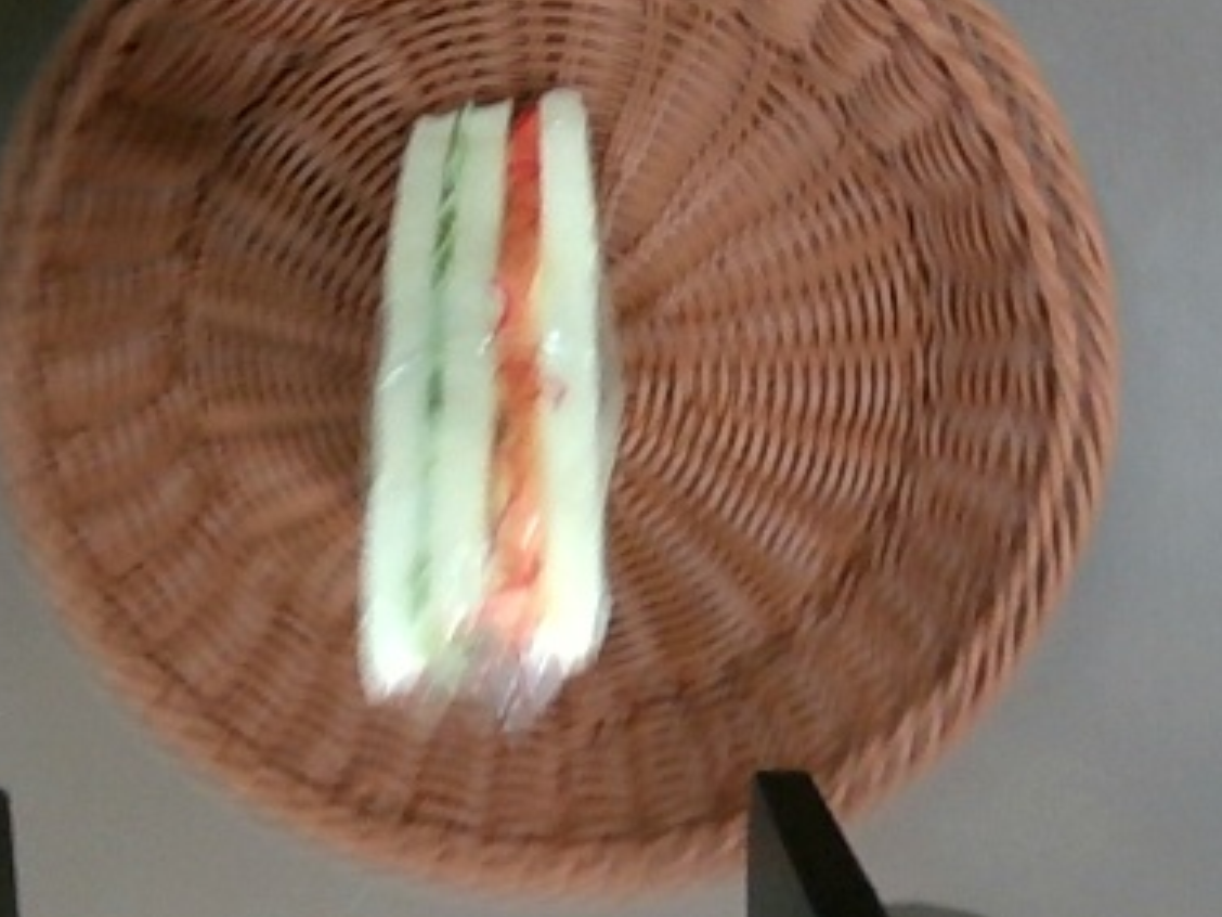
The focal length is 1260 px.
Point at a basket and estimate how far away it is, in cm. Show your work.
Pixel: (882, 212)
Edges: (33, 552), (1061, 121)
Size in pixels = sqrt((1061 - 33)^2 + (552 - 121)^2) = 1115 px
Actual size ≈ 28.7 cm
Distance from the camera = focal length * actual size / size in pixels = 1260 * 28.7 / 1115 = 32.4 cm
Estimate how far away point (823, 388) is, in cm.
36.0
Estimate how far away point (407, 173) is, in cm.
31.9
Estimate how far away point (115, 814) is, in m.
0.426
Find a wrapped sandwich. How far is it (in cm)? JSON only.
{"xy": [489, 408], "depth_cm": 27.8}
